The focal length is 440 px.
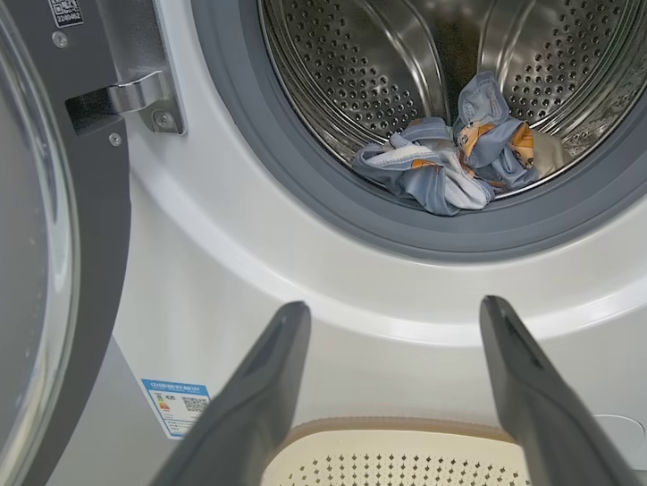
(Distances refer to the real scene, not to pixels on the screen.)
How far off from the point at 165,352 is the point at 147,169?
0.180 meters

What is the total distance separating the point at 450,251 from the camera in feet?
1.028

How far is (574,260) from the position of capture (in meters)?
0.295

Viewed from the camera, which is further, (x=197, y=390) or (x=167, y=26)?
(x=197, y=390)

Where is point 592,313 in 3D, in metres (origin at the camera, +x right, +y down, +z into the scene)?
(0.207, 0.056, 0.306)

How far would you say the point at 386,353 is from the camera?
0.366m

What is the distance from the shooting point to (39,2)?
0.200 meters

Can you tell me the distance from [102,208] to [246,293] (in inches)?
4.94

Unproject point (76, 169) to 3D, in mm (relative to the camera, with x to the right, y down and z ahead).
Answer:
(-120, -36, 234)

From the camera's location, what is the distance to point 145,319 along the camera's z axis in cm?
39.2

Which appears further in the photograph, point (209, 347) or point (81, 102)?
point (209, 347)

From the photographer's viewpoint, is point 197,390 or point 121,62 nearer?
point 121,62

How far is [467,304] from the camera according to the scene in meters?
0.339

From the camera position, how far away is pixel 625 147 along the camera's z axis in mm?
259

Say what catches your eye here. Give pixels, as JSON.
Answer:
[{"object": "drum", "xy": [373, 38]}]

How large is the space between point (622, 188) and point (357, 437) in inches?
11.92

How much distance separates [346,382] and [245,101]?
255mm

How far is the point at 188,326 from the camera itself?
386 mm
